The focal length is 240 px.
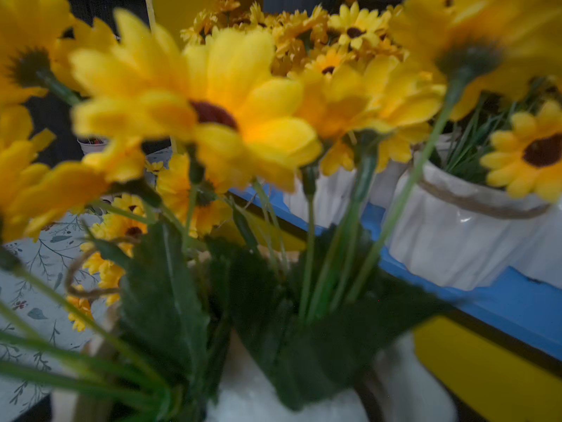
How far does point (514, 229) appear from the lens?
0.559 ft

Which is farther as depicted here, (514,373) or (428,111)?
(514,373)

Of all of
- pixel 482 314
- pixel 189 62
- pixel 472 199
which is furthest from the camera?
pixel 482 314

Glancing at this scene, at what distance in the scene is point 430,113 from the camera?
0.305 ft

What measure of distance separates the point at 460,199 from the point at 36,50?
0.23 meters

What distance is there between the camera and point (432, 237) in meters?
0.19

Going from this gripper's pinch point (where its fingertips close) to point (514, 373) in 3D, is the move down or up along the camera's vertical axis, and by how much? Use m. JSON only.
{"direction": "down", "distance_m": 0.116}

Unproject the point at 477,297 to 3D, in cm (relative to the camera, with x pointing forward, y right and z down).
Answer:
(20.0, 14.7, 6.1)

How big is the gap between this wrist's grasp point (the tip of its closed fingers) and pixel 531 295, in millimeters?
232

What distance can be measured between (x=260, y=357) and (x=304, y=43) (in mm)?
228

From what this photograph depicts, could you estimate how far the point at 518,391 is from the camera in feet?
0.92

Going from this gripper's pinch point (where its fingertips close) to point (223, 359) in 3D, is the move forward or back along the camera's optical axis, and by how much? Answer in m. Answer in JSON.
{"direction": "back", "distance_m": 0.028}

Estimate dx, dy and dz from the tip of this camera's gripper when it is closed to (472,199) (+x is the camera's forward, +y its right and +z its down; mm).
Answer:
(73, 133, -56)

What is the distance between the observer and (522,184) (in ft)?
0.43

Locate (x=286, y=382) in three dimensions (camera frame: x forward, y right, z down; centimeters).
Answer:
(6.1, 0.1, 4.0)

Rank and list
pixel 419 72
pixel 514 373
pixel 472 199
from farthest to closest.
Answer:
pixel 514 373, pixel 472 199, pixel 419 72

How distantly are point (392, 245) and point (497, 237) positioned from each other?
0.220 feet

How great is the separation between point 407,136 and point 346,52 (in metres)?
0.13

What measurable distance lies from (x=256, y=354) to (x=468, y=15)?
0.11m

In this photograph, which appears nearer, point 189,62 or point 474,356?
point 189,62

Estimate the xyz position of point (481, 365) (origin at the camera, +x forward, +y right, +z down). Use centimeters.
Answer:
(29.6, 22.2, 16.1)

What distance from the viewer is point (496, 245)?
0.18 m

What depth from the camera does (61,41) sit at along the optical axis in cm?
7.6

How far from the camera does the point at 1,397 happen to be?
21.0 cm

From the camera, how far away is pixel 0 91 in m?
0.07

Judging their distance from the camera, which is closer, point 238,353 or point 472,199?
point 238,353

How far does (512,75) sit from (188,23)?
325 mm
